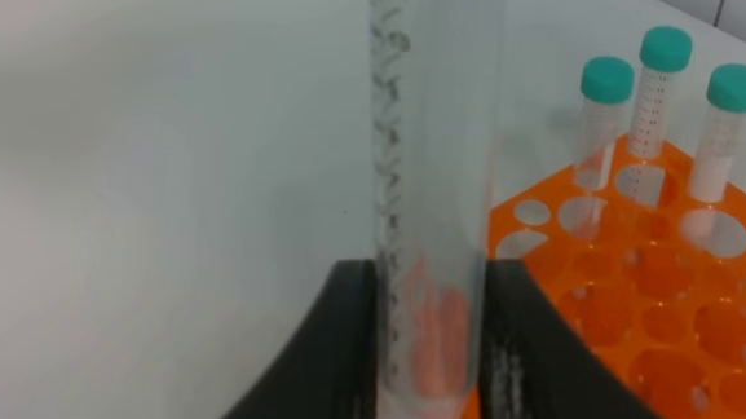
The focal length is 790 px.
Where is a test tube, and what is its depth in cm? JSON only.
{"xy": [738, 84], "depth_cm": 32.8}
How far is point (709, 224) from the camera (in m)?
0.353
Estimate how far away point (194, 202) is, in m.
0.433
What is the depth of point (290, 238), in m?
0.413
